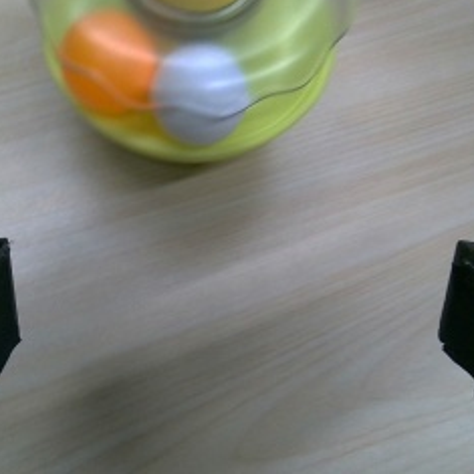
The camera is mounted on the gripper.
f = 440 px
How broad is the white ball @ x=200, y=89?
around 2.4 centimeters

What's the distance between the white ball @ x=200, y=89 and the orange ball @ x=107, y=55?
around 2.4 centimeters

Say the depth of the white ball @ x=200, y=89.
around 10.6 centimeters

